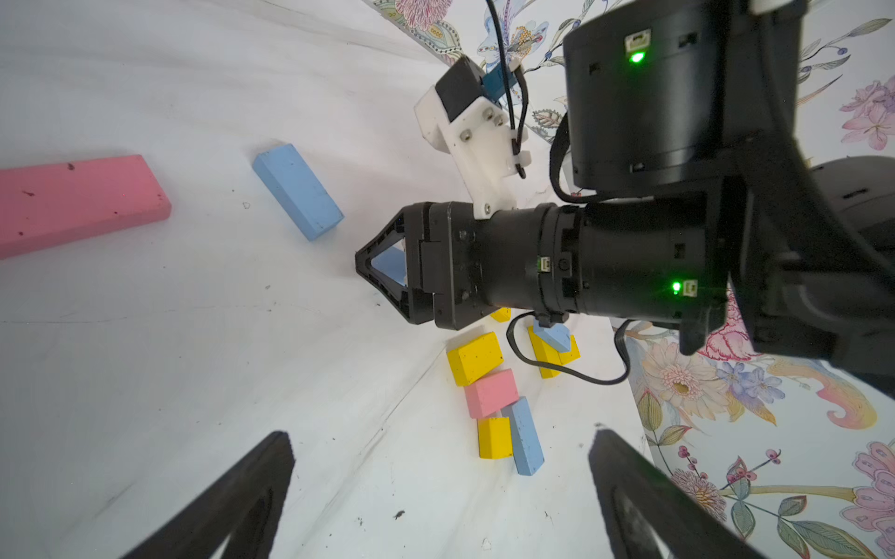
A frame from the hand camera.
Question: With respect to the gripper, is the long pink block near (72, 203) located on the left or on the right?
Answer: Left

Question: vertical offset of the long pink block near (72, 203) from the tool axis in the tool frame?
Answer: 5.1 cm up

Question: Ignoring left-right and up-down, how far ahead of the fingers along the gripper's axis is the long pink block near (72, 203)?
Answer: Around 7.3 cm

